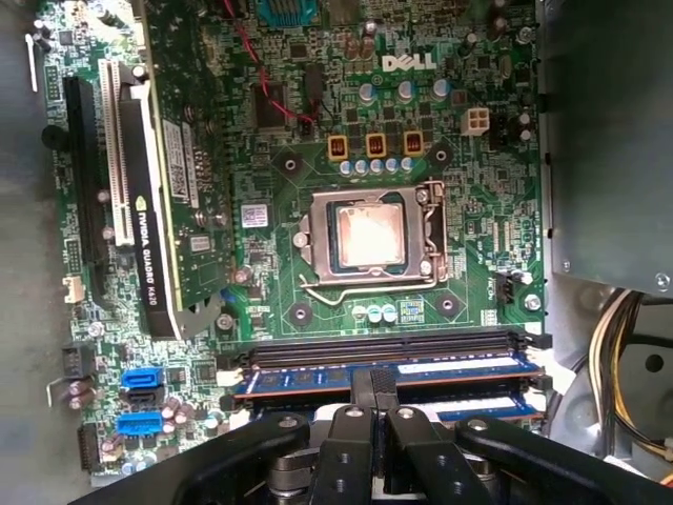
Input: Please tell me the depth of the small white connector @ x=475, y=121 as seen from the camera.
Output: 19.5 cm
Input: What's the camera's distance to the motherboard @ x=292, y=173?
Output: 20.7 cm
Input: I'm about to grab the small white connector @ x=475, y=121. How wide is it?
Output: 1.3 cm
